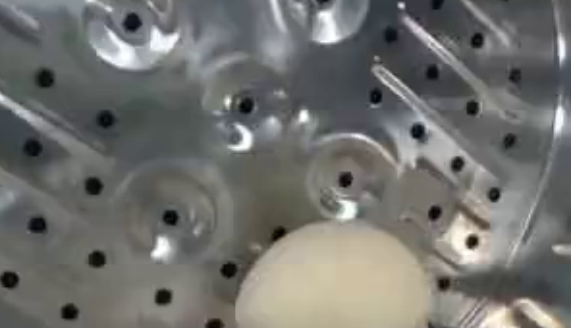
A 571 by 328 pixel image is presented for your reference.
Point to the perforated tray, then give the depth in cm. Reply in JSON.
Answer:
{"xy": [132, 83], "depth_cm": 23.0}

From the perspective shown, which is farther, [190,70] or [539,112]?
[539,112]

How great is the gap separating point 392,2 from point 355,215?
86 mm

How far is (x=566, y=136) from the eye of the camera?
271 mm

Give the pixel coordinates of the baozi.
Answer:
(338, 311)

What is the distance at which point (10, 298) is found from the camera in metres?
0.231

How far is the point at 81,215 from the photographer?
0.233 m

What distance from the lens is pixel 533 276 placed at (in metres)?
0.259

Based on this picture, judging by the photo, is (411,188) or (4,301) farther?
(411,188)

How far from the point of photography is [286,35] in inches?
9.47

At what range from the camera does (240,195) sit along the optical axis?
24.5 cm

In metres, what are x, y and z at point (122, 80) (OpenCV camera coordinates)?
(-0.058, -0.030, 0.229)

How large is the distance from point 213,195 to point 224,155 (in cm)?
1.6

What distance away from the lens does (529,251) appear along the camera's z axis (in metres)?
0.268

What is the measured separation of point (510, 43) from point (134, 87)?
15.6cm

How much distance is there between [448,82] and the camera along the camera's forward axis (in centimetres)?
26.2

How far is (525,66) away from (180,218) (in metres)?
0.159

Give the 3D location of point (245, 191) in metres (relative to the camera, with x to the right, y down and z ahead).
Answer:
(-0.015, 0.011, 0.245)
